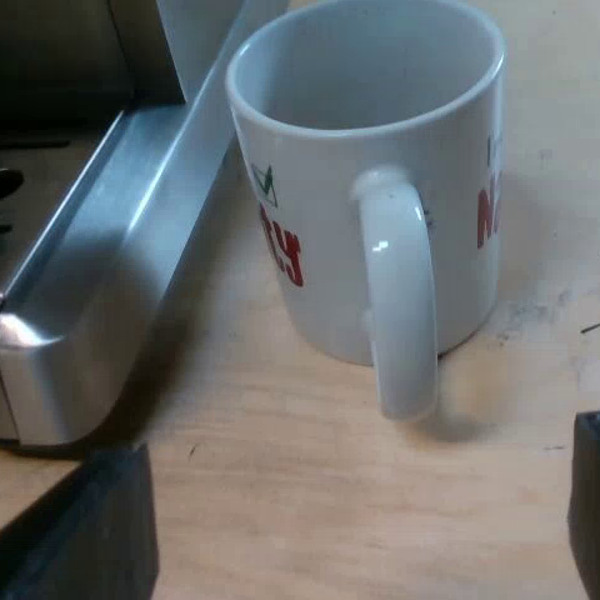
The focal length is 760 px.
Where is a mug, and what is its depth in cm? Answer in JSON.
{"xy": [366, 100], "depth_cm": 27.1}
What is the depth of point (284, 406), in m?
0.262
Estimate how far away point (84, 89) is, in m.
0.304
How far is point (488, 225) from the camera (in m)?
0.242
